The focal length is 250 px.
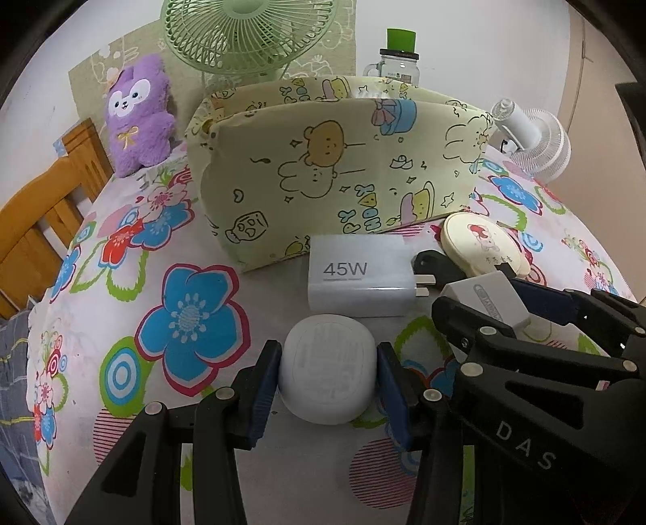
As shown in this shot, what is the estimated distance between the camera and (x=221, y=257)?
0.17m

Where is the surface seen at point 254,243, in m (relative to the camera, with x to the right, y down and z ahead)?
(-0.041, -0.022, 0.136)

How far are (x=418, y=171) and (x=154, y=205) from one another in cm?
26.7

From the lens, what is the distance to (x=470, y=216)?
181 mm

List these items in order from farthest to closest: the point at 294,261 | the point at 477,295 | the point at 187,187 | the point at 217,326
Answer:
the point at 187,187 > the point at 294,261 > the point at 217,326 > the point at 477,295

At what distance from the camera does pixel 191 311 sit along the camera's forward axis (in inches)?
5.59

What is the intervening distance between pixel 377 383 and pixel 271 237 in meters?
0.10

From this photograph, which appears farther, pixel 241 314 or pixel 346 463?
pixel 241 314

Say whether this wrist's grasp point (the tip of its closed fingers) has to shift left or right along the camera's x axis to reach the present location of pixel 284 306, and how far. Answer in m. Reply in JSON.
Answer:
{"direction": "left", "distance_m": 0.024}

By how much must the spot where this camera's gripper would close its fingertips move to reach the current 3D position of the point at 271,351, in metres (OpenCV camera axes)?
(-0.024, -0.004, -0.026)

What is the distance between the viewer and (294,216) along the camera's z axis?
13.3 centimetres

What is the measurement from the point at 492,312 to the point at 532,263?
0.12 m

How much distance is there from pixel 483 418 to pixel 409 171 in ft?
0.44

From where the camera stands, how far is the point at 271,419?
10.6cm

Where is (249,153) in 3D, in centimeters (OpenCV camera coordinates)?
(-3.3, -5.6, 9.3)

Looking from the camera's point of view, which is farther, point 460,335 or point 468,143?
point 468,143

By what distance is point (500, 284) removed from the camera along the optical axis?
4.56 inches

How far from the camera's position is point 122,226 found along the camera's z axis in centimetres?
20.7

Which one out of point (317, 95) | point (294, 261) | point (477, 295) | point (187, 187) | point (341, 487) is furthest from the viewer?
point (187, 187)

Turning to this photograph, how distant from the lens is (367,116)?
0.10 meters

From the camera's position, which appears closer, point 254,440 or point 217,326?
point 254,440

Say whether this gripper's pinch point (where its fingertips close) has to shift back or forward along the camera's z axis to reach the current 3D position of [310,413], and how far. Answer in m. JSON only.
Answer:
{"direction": "back", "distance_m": 0.035}

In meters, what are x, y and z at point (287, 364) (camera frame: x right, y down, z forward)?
(-0.017, 0.036, 0.105)

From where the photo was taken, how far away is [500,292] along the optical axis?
113 millimetres

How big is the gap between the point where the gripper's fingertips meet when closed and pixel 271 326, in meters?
0.03

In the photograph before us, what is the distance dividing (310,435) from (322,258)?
3.56 inches

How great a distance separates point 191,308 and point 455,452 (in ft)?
0.51
